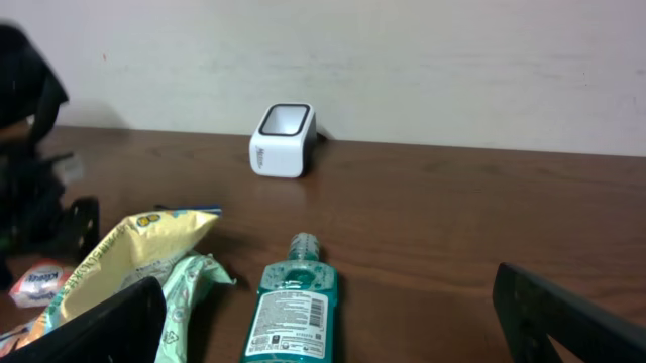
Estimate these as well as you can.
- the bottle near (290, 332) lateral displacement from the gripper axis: 2.2 centimetres left
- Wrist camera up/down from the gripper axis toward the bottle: down
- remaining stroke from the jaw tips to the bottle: 9.9 centimetres
